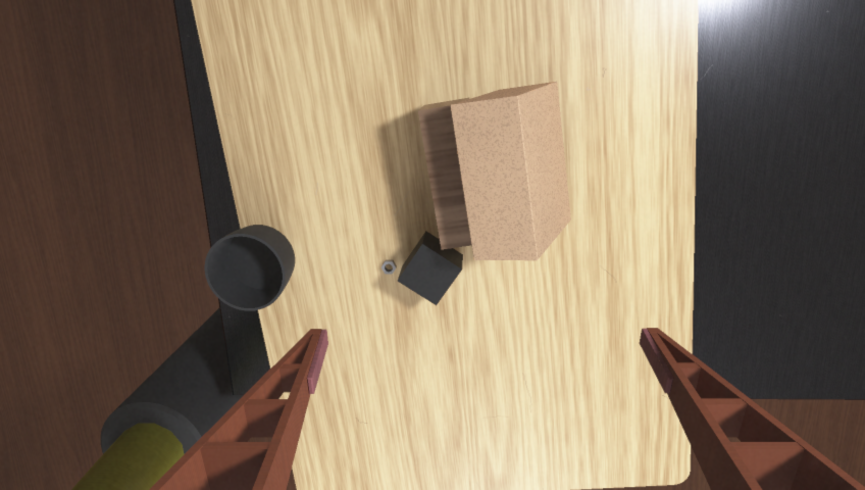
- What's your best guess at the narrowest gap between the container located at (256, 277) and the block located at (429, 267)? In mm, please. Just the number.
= 79
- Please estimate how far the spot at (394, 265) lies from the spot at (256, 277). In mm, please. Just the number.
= 107
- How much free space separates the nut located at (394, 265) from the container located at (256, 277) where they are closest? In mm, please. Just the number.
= 65
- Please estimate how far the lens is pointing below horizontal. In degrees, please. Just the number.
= 72
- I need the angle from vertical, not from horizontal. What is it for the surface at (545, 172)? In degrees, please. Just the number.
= 23
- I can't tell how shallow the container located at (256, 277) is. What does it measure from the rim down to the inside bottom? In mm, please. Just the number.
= 31
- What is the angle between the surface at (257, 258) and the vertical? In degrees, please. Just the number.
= 90
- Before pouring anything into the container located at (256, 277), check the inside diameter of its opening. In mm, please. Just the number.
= 54
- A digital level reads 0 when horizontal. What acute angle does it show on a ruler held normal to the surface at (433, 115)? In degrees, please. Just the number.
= 90
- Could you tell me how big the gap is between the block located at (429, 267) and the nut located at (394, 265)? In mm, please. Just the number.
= 4
